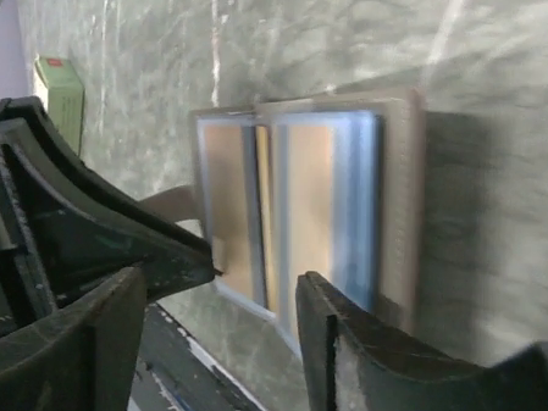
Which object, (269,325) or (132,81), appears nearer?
(269,325)

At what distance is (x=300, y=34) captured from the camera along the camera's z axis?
0.19 meters

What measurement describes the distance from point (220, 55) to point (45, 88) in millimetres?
249

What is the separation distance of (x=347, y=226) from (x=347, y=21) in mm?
73

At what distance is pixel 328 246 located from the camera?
0.538ft

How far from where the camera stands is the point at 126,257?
219mm

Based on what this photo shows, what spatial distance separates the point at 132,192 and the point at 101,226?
0.17 meters

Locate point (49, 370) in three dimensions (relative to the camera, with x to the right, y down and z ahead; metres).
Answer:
(-0.037, 0.027, 0.076)

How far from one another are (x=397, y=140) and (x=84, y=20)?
1.167 feet

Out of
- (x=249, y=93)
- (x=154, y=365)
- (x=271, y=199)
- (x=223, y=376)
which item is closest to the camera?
(x=271, y=199)

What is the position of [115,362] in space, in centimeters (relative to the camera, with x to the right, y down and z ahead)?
(-4.0, 3.9, 11.6)

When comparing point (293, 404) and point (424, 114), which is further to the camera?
point (293, 404)

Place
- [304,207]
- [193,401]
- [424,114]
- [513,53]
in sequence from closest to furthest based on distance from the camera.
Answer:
[513,53] → [424,114] → [304,207] → [193,401]

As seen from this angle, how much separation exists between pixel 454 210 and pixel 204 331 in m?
0.20

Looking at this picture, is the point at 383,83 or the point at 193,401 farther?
the point at 193,401

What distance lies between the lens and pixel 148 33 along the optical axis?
0.989 feet

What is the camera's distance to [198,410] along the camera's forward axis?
326 mm

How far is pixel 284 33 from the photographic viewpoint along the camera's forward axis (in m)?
0.20

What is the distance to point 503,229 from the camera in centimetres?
13.7

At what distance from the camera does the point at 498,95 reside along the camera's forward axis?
0.13 meters

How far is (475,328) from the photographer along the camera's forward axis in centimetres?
14.8

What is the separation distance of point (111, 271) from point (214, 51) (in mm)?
120

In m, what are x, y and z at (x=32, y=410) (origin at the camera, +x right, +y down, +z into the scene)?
(-0.036, 0.031, 0.068)
